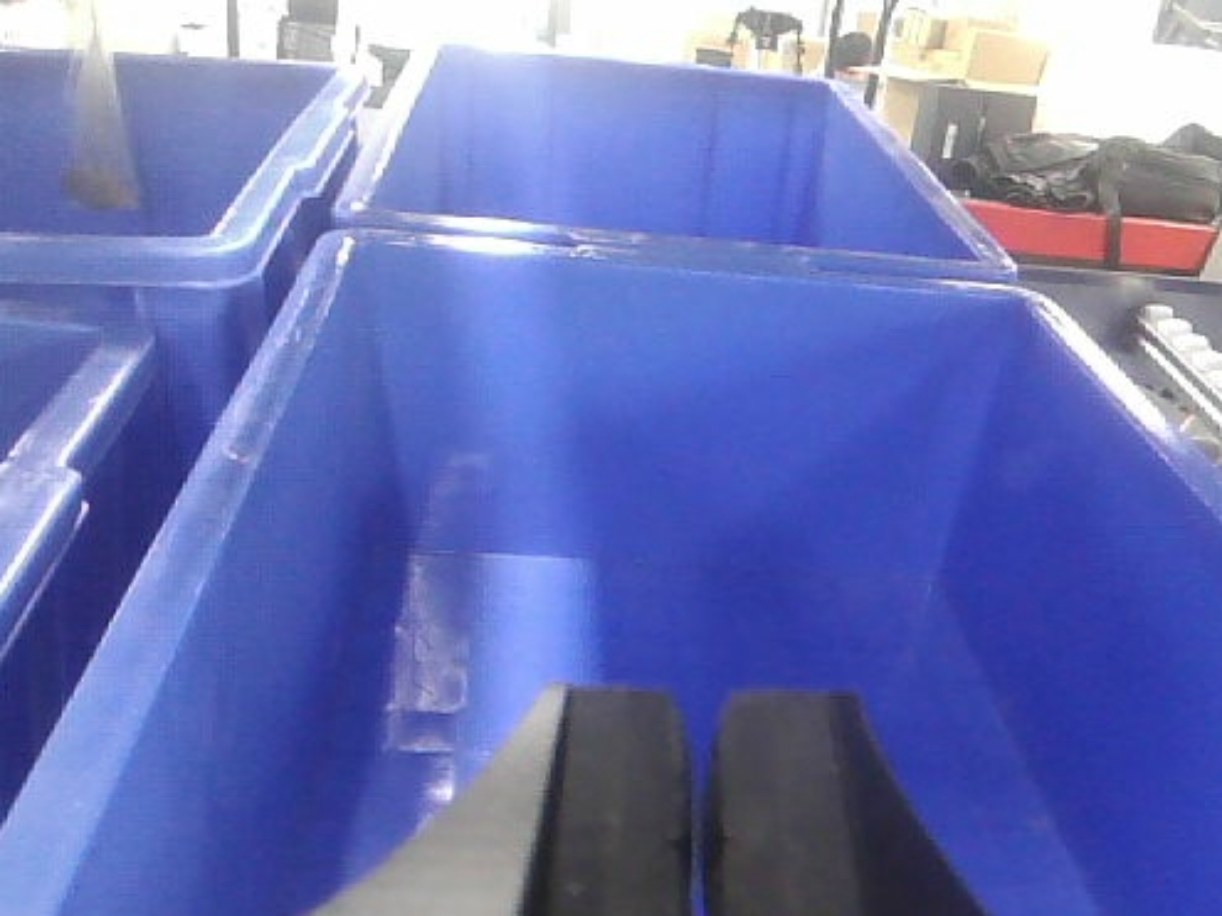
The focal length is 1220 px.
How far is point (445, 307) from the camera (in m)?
0.580
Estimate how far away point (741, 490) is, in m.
0.634
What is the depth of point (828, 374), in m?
0.609
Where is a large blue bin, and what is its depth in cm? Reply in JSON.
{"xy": [771, 171], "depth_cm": 102.6}
